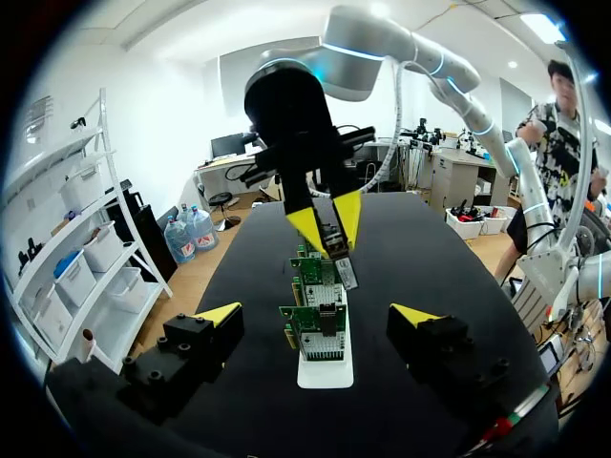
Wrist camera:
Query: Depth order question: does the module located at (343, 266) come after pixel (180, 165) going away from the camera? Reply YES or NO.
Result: NO
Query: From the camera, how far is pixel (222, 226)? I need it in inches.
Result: 89.7 inches, roughly.
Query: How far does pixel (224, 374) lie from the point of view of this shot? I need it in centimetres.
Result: Estimated at 23.8 centimetres.
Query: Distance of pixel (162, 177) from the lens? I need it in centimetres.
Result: The camera is 180.4 centimetres from pixel (162, 177).
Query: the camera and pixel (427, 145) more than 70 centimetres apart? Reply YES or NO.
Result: YES
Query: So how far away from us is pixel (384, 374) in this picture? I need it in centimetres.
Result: 22.6 centimetres, roughly.
